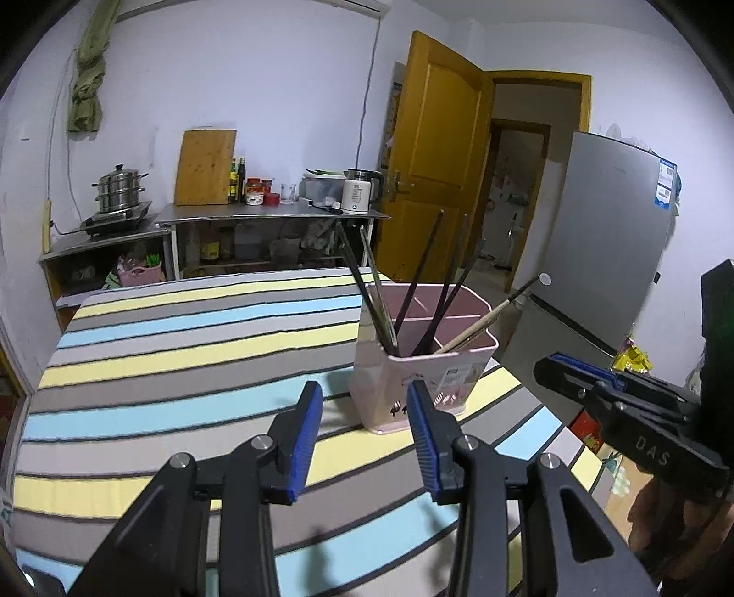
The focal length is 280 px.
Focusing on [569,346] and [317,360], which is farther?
[569,346]

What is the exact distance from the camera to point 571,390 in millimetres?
122

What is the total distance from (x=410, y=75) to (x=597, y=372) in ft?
5.56

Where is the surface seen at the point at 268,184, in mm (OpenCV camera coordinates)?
(-535, -736, 1423)

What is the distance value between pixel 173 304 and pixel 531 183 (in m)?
3.95

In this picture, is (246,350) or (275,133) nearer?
(246,350)

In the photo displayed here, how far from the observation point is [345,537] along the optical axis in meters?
0.19

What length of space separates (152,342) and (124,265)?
3.102ft

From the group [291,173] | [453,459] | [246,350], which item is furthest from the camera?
[291,173]

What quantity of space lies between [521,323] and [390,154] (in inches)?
43.58

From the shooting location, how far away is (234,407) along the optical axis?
29.0 centimetres

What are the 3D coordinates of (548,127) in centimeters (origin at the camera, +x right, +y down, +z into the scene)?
(188.0, -189.3, 191.4)

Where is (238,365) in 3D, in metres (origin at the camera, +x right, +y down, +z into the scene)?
(-0.168, 0.069, 0.352)

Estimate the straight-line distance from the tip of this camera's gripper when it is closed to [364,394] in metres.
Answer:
0.18

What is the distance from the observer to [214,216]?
101.8 centimetres

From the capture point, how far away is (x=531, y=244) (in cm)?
253.1

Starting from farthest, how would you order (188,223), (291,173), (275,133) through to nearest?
(291,173), (275,133), (188,223)

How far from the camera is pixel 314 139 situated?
1438 millimetres

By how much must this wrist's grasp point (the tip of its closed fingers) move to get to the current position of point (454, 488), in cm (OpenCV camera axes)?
(2.5, 1.2, -6.7)

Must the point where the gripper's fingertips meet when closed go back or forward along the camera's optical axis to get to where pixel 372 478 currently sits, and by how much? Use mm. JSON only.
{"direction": "forward", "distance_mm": 113}

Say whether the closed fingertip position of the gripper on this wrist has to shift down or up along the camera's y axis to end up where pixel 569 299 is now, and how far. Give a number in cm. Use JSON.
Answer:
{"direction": "up", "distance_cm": 9.4}

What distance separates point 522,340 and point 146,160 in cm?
211.5

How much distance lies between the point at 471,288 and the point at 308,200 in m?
1.97

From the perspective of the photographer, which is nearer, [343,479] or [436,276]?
[343,479]

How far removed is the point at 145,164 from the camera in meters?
1.01

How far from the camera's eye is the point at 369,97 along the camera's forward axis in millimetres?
1429

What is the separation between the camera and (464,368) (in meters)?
0.29
